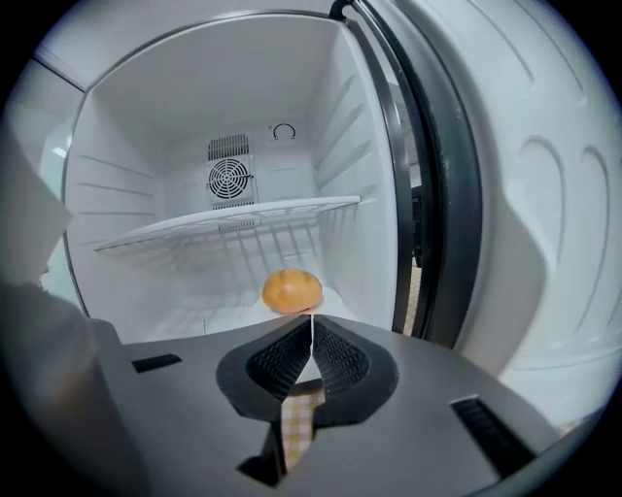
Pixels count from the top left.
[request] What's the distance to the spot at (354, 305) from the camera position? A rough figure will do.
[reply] 19 centimetres, roughly.
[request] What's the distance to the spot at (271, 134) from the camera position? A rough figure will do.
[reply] 26 centimetres, roughly.
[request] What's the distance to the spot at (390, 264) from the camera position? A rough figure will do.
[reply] 12 centimetres, roughly.
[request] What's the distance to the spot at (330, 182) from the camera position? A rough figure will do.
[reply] 21 centimetres, roughly.
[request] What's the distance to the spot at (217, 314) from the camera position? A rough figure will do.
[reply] 25 centimetres, roughly.
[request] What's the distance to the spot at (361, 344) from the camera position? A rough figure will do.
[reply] 6 centimetres, roughly.
